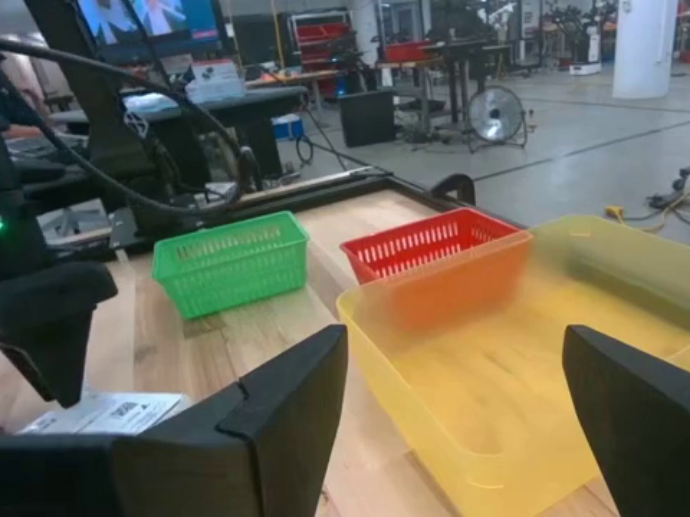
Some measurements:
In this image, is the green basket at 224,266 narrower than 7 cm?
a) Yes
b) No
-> b
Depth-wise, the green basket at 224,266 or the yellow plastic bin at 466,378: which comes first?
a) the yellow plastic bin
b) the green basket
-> a
